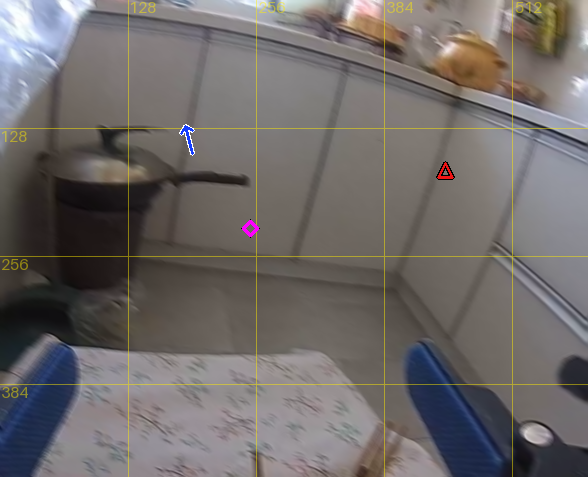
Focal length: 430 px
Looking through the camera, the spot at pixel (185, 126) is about 44.0 inches away.
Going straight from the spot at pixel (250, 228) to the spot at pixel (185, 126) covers 15.0 inches.
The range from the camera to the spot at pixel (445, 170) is 51.6 inches.
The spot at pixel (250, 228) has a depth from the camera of 51.9 inches.
